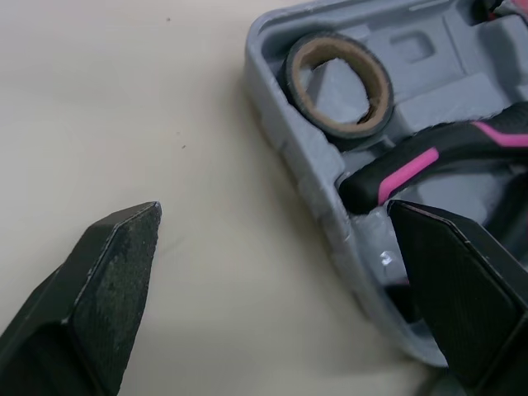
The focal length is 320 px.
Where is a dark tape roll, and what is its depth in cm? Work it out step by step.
Pixel: (338, 83)
Edges: (296, 42), (382, 129)
Size in the image = sqrt((382 - 296)^2 + (129 - 42)^2) = 122 px
Real size: about 4.1 cm
Depth = focal length * real size / size in the image = 320 * 4.1 / 122 = 10.8 cm
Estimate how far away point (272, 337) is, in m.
0.095
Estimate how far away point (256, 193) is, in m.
0.105
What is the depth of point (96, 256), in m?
0.063
